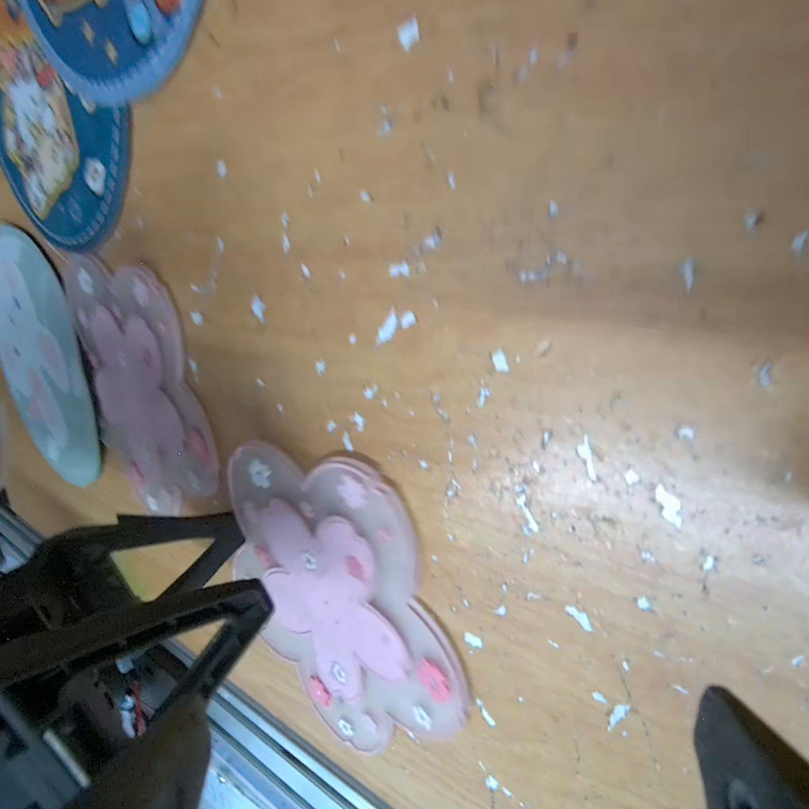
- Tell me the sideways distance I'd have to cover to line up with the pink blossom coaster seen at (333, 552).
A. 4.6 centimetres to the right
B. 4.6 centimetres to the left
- B.
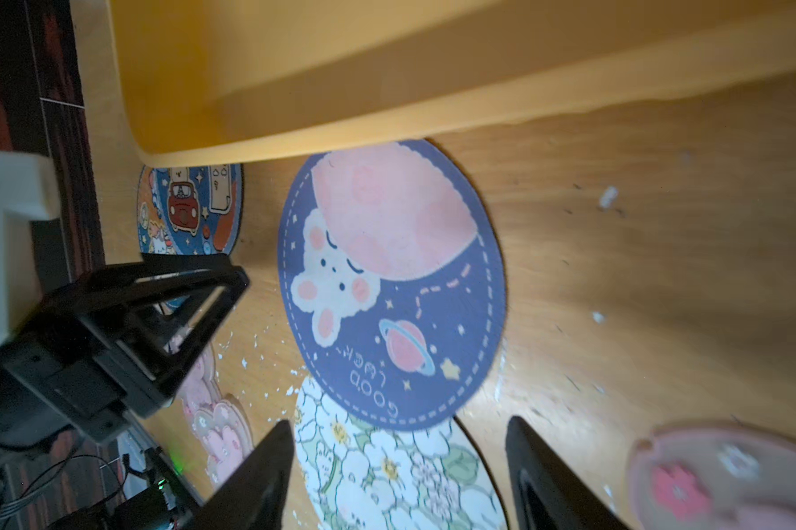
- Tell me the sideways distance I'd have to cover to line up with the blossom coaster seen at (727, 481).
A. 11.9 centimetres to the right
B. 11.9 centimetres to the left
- A.
